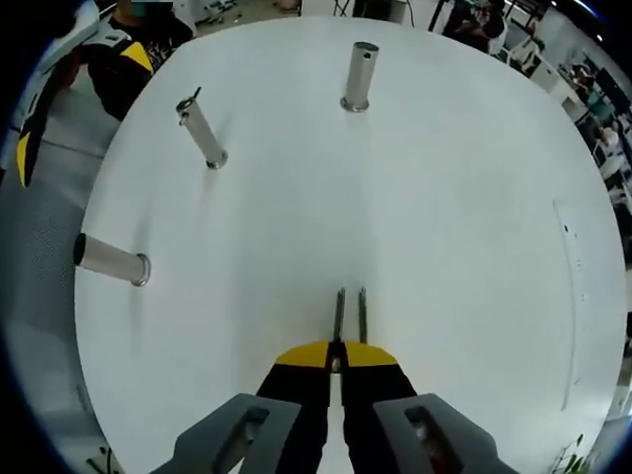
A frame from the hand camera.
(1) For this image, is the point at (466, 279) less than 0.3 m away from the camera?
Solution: yes
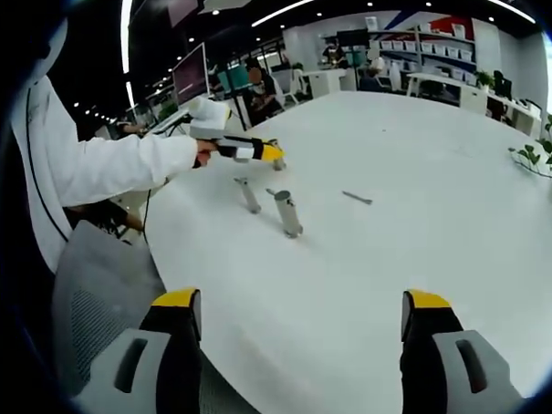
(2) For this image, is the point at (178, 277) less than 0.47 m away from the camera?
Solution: yes
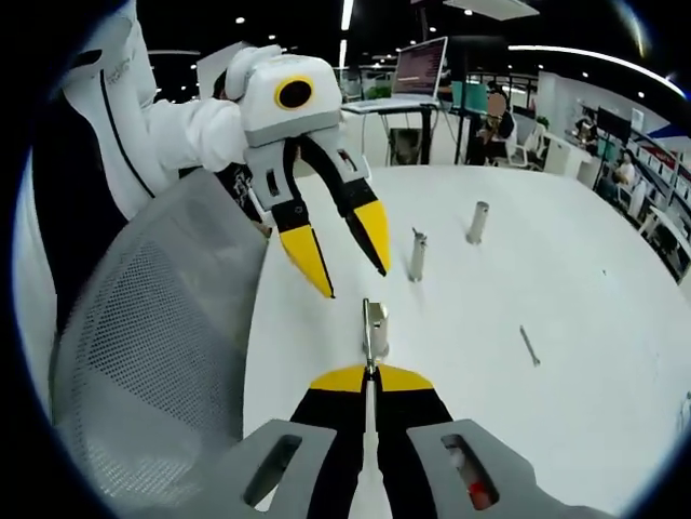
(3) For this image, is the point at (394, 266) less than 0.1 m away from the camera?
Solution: no
